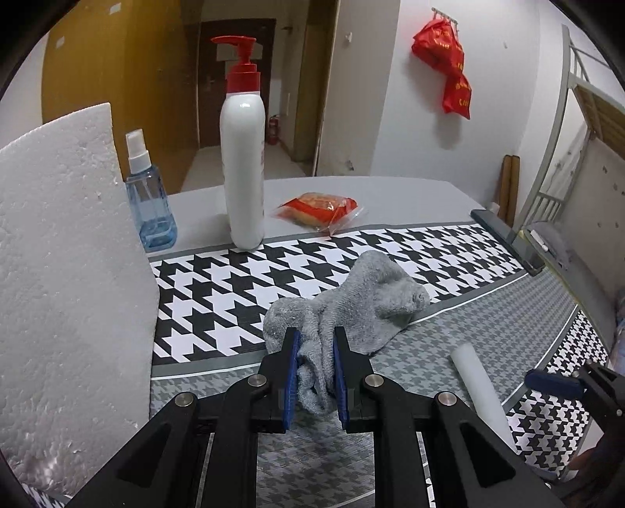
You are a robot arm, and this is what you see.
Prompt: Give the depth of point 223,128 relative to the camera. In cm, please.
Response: 15.4 cm

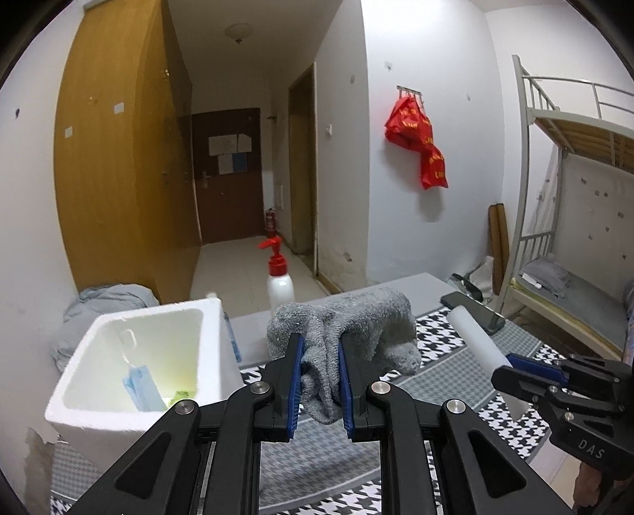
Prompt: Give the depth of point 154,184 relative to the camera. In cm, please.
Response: 134.0 cm

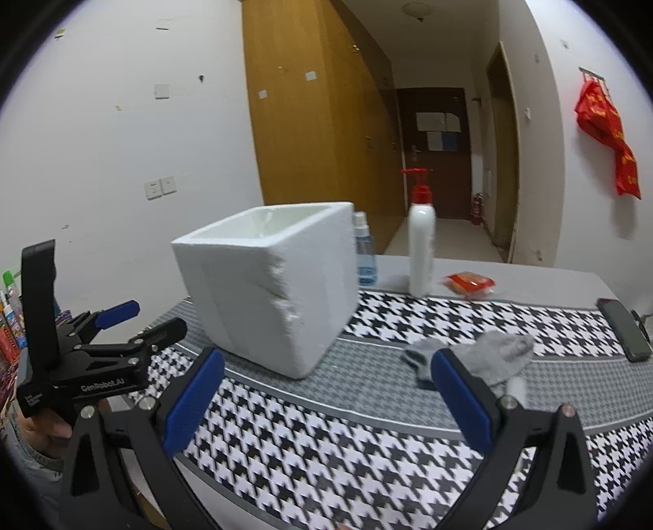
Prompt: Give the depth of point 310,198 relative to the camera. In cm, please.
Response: 152.7 cm

